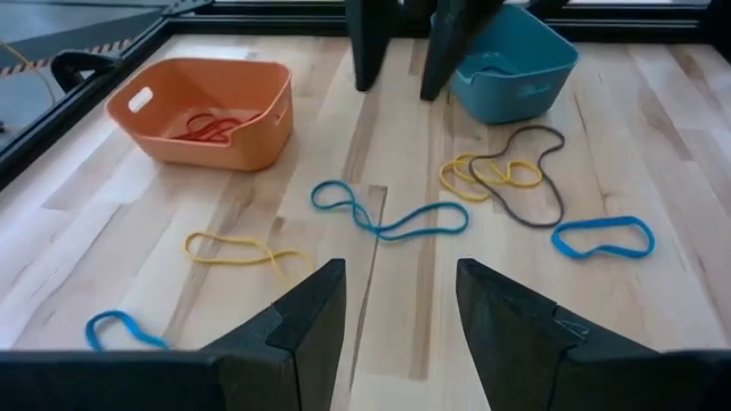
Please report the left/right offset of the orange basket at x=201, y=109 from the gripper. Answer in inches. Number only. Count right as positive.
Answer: -7.6
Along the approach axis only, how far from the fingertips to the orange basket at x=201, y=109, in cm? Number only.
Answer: 31.6
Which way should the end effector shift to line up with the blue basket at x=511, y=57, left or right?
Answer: right
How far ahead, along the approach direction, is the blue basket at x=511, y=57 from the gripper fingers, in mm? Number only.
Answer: 370
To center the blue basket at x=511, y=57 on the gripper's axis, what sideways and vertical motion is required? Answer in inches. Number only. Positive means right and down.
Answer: (6.1, -3.0)
